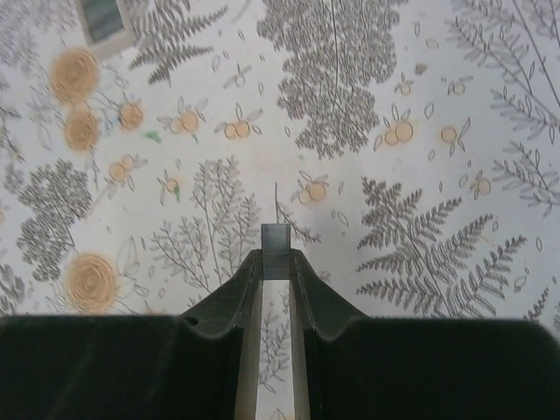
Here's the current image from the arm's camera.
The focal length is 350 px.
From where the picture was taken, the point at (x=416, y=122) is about 7.6 in away.
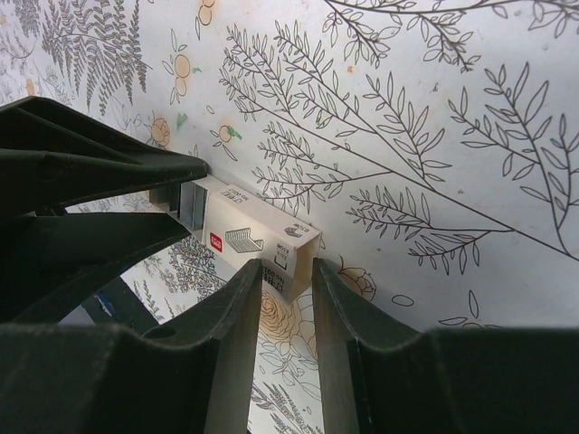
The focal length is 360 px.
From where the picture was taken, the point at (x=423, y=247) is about 4.7 in away.
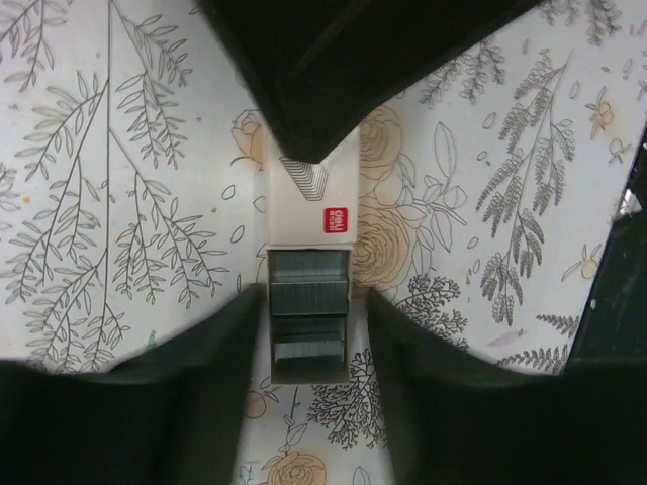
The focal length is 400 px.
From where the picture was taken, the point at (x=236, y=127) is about 5.4 in away.
